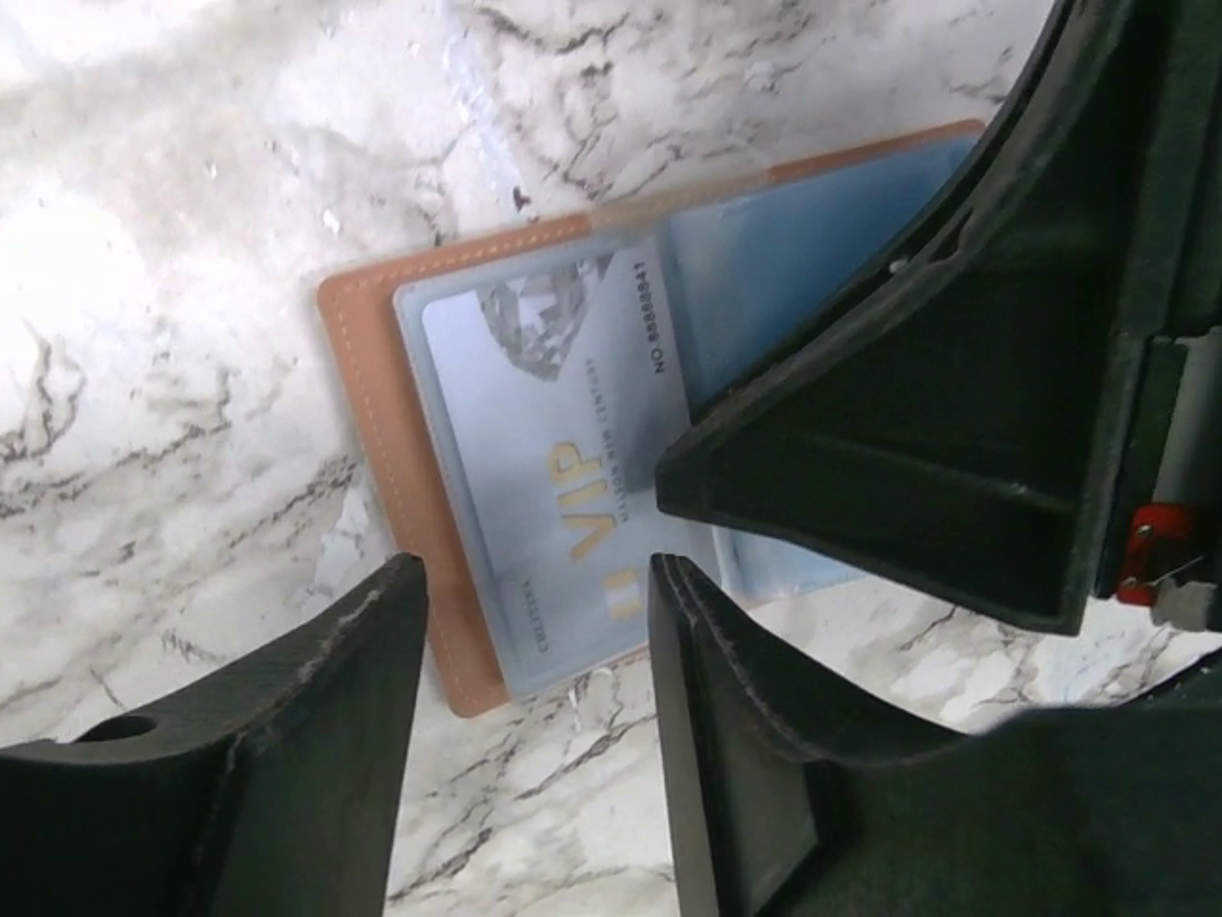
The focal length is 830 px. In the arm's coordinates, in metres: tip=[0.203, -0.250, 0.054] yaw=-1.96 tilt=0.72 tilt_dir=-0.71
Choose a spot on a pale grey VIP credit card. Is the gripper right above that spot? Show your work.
Pale grey VIP credit card: at (541, 329)
Going straight down, the gripper lands at: (504, 525)
Error right in the picture ≈ 0.009 m
Error up in the picture ≈ 0.042 m
Picture right, in the arm's axes = (cos(yaw), sin(yaw)) = (cos(-1.96), sin(-1.96)) = (-0.379, -0.925)
Picture up, in the arm's axes = (-sin(yaw), cos(yaw)) = (0.925, -0.379)
Move = error right · picture right + error up · picture up = 0.009 · (-0.379, -0.925) + 0.042 · (0.925, -0.379) = (0.035, -0.024) m
Target = tip + move = (0.203, -0.250) + (0.035, -0.024) = (0.238, -0.274) m
Length of the move = √(0.035² + (-0.024)²) = 0.042 m
Lined up (within 0.02 m)? 0.042 ≥ 0.02, so no
